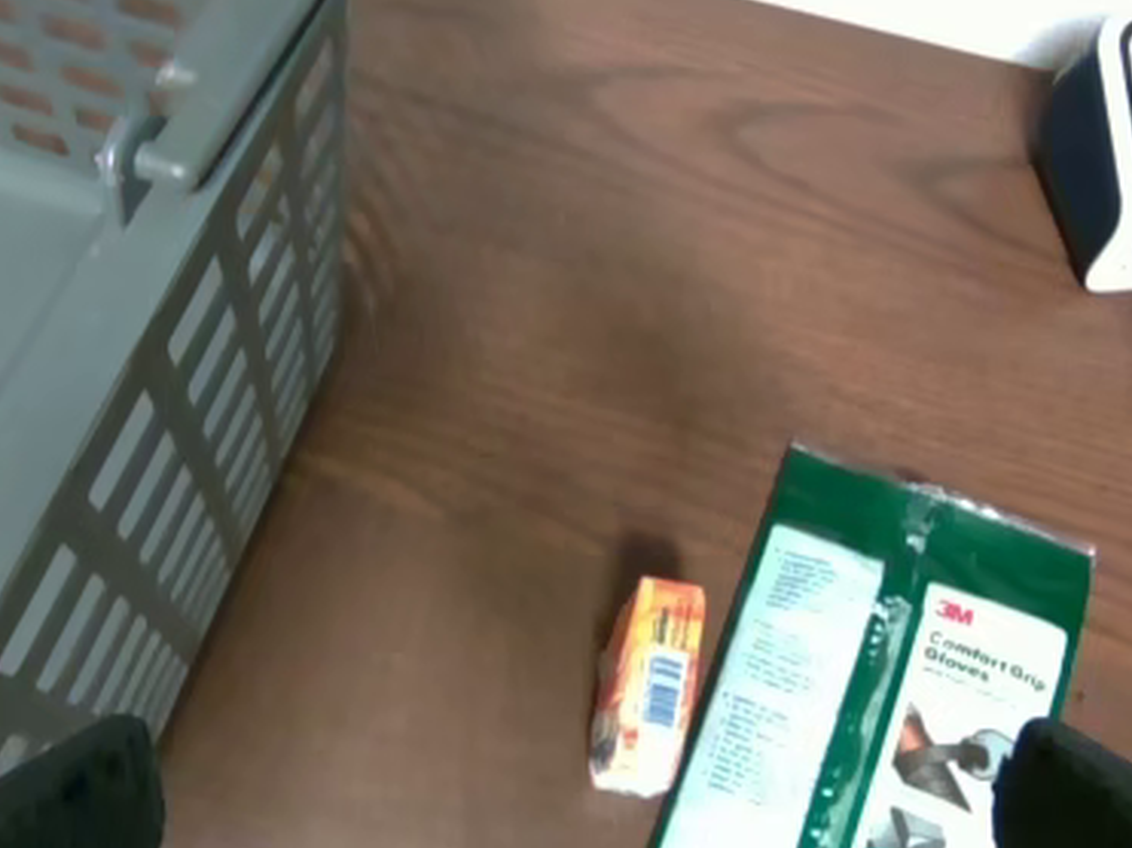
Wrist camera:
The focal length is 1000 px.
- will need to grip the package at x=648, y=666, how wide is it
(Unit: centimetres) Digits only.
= 3.4
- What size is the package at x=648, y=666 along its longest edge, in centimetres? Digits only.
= 7.7
